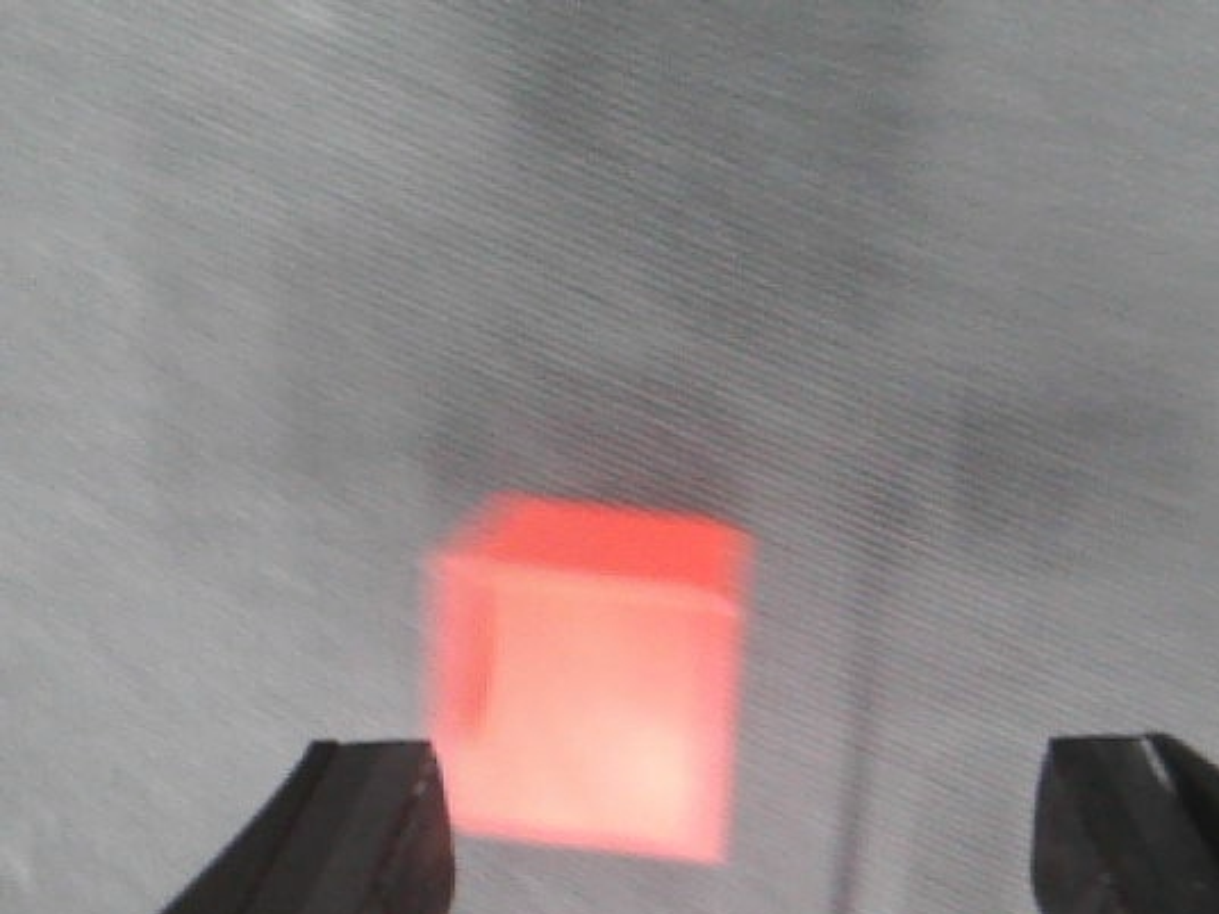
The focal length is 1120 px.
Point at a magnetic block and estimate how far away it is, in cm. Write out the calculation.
Position in the image: (587, 619)
Edges: (570, 845), (593, 504)
Size in pixels = sqrt((593 - 570)^2 + (845 - 504)^2) = 342 px
Physical size: about 4.6 cm
Distance from the camera = focal length * physical size / size in pixels = 1120 * 4.6 / 342 = 15.1 cm
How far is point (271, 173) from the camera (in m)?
0.153
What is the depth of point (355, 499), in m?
0.164
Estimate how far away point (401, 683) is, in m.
0.171
